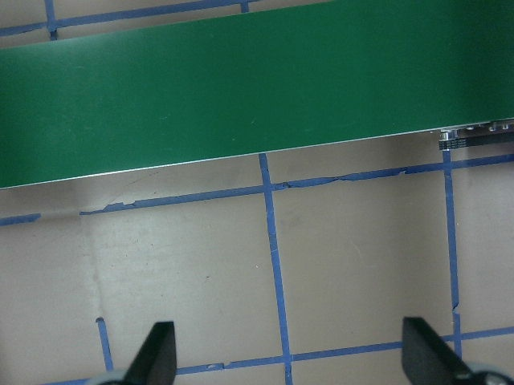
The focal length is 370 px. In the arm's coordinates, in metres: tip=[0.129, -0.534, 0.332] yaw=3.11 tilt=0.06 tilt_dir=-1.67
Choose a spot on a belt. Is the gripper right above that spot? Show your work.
Belt: pixel (241, 87)
Going straight down, the gripper lands at: (267, 223)
Error right in the image ≈ -0.028 m
Error up in the image ≈ 0.161 m
Image right, in the arm's axes = (cos(yaw), sin(yaw)) = (cos(3.11), sin(3.11)) = (-1.000, 0.032)
Image up, in the arm's axes = (-sin(yaw), cos(yaw)) = (-0.032, -1.000)
Move = error right × image right + error up × image up = -0.028 × (-1.000, 0.032) + 0.161 × (-0.032, -1.000) = (0.023, -0.162) m
New position = tip + move = (0.129, -0.534) + (0.023, -0.162) = (0.152, -0.696) m
Distance to move = √(0.023² + (-0.162)²) = 0.164 m
Lined up (within 0.02 m)? 0.164 ≥ 0.02, so no
